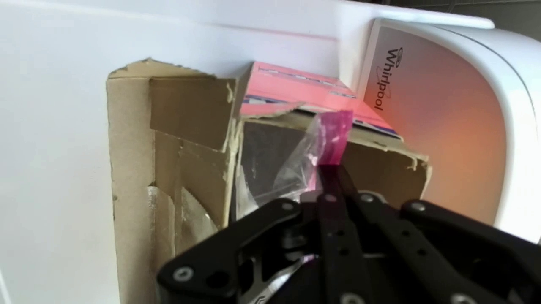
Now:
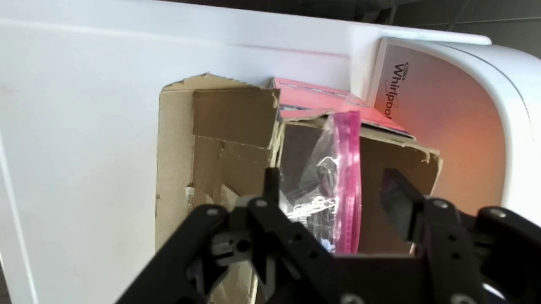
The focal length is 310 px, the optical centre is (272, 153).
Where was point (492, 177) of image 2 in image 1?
[490, 178]
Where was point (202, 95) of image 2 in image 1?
[159, 83]
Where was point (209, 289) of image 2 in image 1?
on the gripper
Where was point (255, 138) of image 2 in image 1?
[210, 138]
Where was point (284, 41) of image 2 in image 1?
[265, 21]
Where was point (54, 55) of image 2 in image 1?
[8, 34]
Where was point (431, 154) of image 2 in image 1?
[418, 160]
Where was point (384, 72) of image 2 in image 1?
[376, 58]
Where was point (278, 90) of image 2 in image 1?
[233, 81]
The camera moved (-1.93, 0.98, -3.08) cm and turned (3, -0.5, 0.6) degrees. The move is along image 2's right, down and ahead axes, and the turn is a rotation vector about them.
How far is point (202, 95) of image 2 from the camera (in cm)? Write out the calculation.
Match in image 1: (159, 83)
Lens distortion: small
Without the rotation = (159, 83) rotated by (-3, 0.5, -0.6) degrees = (163, 101)
Disparity in x = 163 - 202 = -39 px
Pixels from centre = 163 - 272 = -109 px
Depth = (focal length × move right - pixels from centre × move ahead) / disparity = (310 × (-1.93) - (-109) × (-3.08)) / (-39) = (-598.3 - 335.72) / (-39) = -934.02 / (-39) = 23.9 cm
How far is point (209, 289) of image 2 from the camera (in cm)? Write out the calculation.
Match in image 1: it moves with the camera, so can't triangulate
Depth ≈ 10.8 cm
